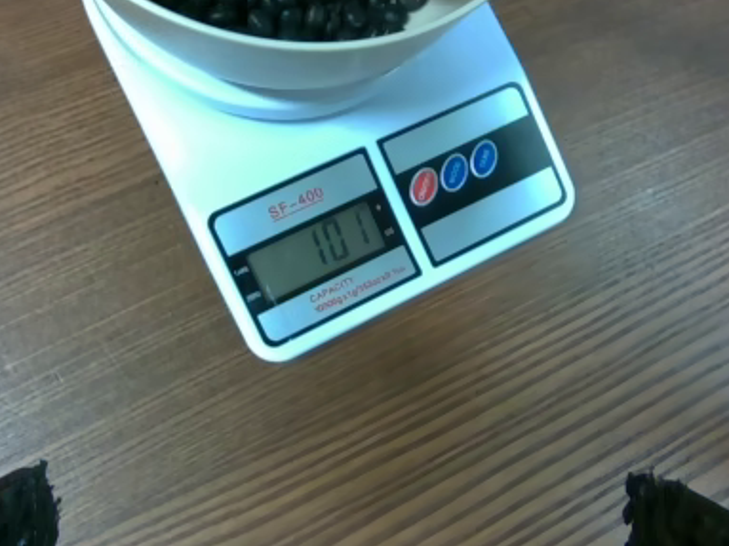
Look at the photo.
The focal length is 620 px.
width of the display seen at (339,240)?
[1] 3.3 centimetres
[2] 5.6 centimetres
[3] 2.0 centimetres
[3] 2.0 centimetres
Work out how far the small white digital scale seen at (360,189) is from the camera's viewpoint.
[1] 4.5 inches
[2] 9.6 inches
[2] 9.6 inches
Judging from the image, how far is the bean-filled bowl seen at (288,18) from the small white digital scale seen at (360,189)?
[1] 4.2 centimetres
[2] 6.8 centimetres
[2] 6.8 centimetres
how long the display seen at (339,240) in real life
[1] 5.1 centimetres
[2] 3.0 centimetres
[1] 5.1 centimetres
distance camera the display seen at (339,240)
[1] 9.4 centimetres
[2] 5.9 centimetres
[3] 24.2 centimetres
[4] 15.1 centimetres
[3] 24.2 centimetres
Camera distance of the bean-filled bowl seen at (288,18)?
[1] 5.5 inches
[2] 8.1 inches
[2] 8.1 inches
